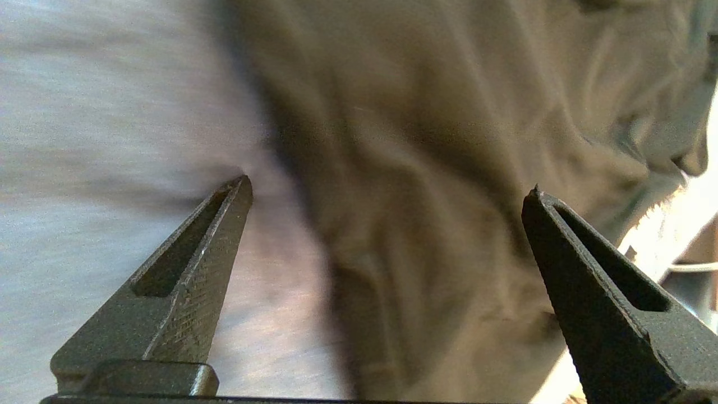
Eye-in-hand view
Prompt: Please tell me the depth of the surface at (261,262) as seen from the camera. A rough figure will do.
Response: It's about 121 mm away.

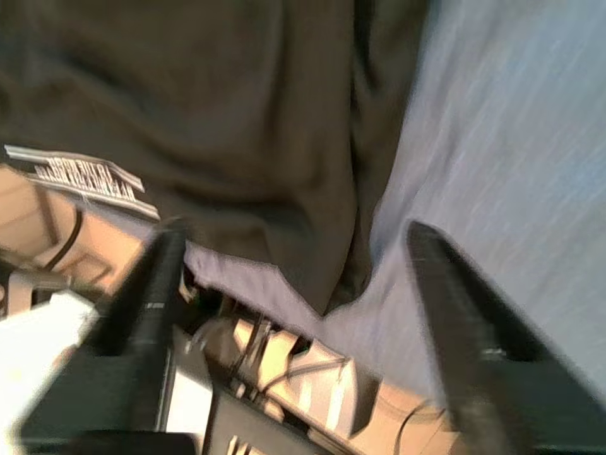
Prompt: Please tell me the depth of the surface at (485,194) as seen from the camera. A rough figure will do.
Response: It's about 163 mm away.

